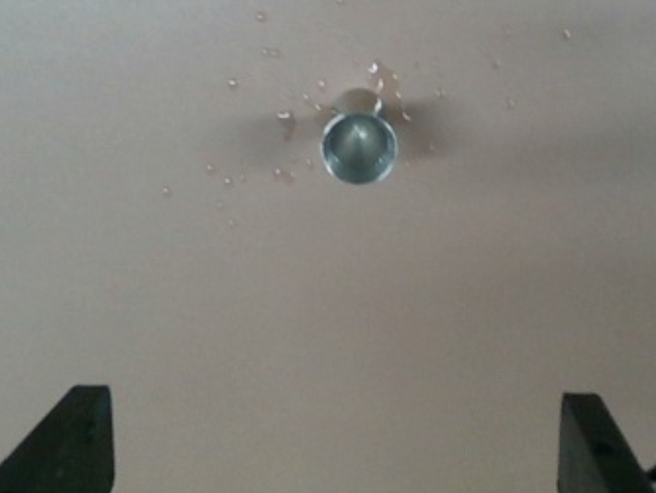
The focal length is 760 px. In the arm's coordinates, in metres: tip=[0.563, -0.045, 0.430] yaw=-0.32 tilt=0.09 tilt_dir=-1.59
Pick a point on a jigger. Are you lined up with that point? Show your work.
Jigger: pixel (360, 148)
Spot straight below the gripper: (354, 150)
Offset right in the picture ≈ 0.004 m
Offset up in the picture ≈ 0.001 m
Picture right, in the arm's axes = (cos(yaw), sin(yaw)) = (cos(-0.32), sin(-0.32)) = (0.949, -0.315)
Picture up, in the arm's axes = (-sin(yaw), cos(yaw)) = (0.315, 0.949)
Move = offset right * picture right + offset up * picture up = 0.004 * (0.949, -0.315) + 0.001 * (0.315, 0.949) = (0.004, 0.000) m
New position = tip + move = (0.563, -0.045) + (0.004, 0.000) = (0.567, -0.045) m
Length of the move = sqrt(0.004^2 + 0.000^2) = 0.004 m
Lined up (within 0.02 m)? 0.004 < 0.02, so yes
